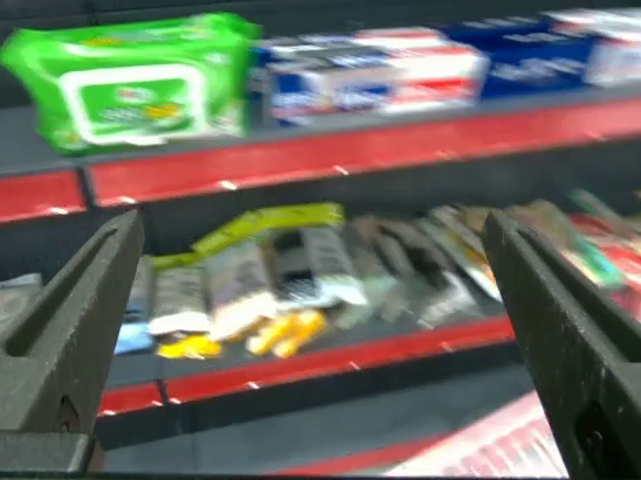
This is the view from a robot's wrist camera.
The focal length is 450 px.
The spot at (354, 365) has a depth from the camera of 74.5 cm.
In camera coordinates, the spot at (528, 30) has a depth of 54.2 cm.
The distance separating the spot at (204, 375) and the spot at (354, 365) is roughly 24.1 cm.
The estimated distance from the spot at (528, 30) to the spot at (392, 216) is 45.1 cm.
The spot at (377, 240) is at a depth of 85.6 cm.
The range from the camera to the spot at (281, 253) is 75.7 cm.
